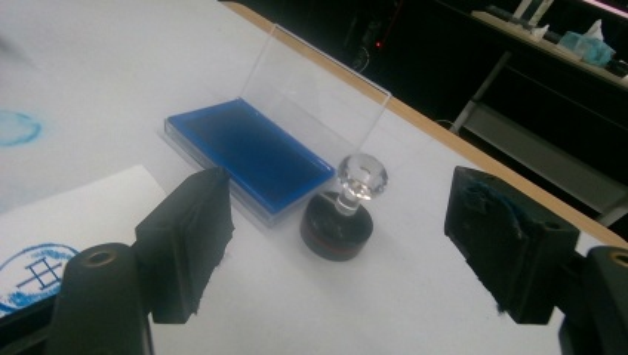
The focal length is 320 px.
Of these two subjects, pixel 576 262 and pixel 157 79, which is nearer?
pixel 576 262

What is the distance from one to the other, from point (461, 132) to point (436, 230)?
1.568 m

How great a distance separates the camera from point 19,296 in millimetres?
164

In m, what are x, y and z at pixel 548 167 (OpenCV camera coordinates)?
(1.094, -0.043, 1.485)

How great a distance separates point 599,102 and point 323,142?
146.8cm

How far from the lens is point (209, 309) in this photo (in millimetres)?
187

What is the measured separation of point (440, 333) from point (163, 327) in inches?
7.00

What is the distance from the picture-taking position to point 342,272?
0.234m

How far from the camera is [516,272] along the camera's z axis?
71 mm

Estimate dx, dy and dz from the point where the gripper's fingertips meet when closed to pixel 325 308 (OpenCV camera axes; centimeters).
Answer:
(-0.1, 7.9, 9.7)

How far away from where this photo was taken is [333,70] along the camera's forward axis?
293 mm

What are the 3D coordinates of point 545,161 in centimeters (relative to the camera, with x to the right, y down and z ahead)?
(108.1, -7.1, 148.5)

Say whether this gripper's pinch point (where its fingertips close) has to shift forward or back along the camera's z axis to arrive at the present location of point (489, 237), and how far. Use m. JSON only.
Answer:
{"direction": "back", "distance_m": 0.033}

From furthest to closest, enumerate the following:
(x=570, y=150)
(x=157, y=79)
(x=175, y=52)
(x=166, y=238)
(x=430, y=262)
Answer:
1. (x=570, y=150)
2. (x=175, y=52)
3. (x=157, y=79)
4. (x=430, y=262)
5. (x=166, y=238)

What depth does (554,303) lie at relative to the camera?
0.228ft

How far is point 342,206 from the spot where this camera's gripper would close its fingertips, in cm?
11.7

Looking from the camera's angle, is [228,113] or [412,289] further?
[228,113]

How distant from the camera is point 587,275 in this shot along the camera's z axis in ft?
0.199

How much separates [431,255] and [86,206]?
0.263 m

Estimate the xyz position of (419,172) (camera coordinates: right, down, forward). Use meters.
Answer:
(0.121, -0.006, 0.366)

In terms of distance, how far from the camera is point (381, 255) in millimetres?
257

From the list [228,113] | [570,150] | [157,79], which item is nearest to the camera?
[228,113]

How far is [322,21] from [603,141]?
1.313 m

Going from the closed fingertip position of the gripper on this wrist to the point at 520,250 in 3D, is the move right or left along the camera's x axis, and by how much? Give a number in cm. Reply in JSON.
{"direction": "right", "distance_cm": 3.6}

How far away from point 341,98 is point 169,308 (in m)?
0.254

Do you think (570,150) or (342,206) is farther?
(570,150)

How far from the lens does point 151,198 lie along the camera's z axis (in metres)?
0.231
